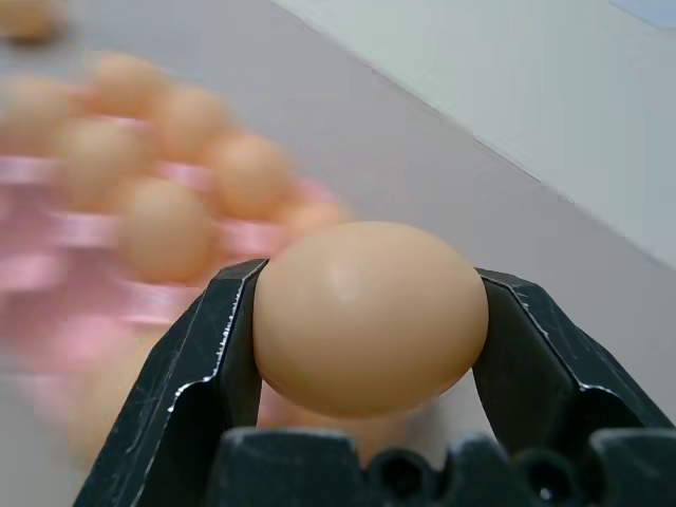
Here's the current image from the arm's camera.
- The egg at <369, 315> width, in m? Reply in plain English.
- The egg at <369, 315> is roughly 0.044 metres across.
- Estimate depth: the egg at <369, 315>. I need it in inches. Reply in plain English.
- Along the camera's viewing axis, the egg at <369, 315> is 2.8 inches out.
